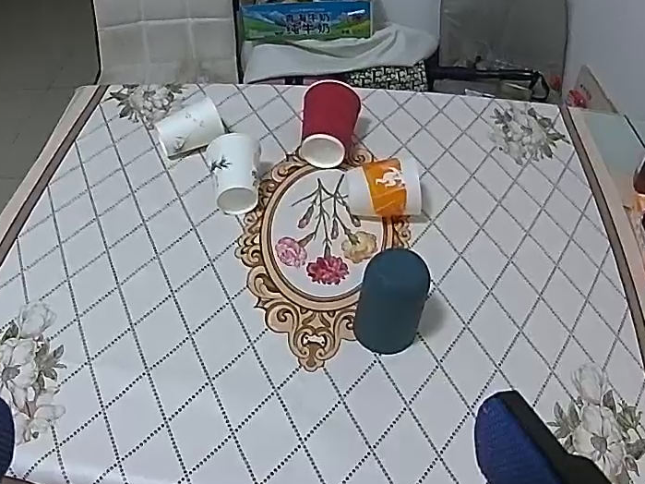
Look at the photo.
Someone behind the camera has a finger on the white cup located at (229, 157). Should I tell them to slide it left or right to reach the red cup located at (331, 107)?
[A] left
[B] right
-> [B]
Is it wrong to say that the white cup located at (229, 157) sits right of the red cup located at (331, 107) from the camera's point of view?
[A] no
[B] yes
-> [B]
